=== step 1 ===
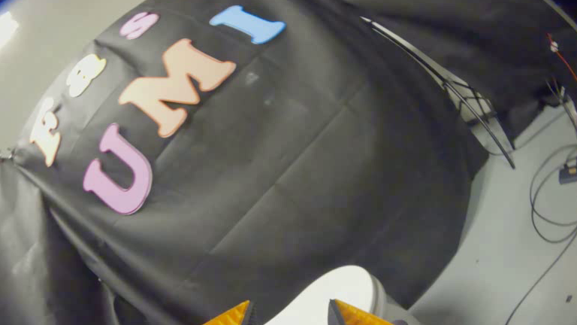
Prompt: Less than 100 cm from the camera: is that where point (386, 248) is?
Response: Yes

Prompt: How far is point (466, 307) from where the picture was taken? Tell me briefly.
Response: Its depth is about 33.1 cm.

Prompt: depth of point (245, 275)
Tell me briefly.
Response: Roughly 61.3 cm from the viewpoint.

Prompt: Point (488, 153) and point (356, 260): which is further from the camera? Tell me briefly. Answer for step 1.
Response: That's point (488, 153).

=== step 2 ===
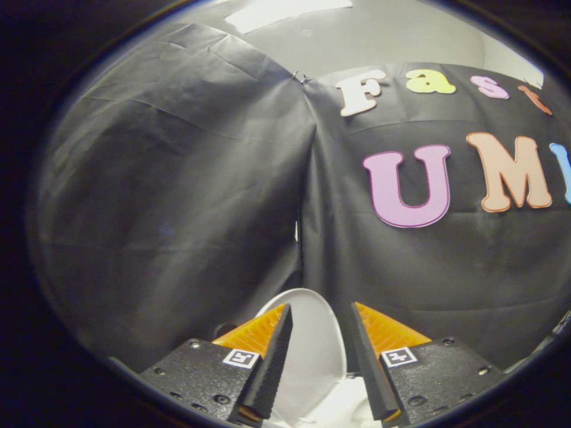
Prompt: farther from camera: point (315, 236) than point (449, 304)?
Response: Yes

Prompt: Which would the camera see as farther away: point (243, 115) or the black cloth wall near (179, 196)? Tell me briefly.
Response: Point (243, 115).

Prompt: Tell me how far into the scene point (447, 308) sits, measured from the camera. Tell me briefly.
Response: That's 32.7 cm.

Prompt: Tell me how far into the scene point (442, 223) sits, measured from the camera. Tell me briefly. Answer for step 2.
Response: Depth: 40.9 cm.

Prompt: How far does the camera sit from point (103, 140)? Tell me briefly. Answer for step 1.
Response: I'd say 70.6 cm.

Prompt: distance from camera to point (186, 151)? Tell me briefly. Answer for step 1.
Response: Looks like 67.3 cm.

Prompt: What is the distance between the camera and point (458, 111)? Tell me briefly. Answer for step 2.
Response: Close to 37.9 cm.

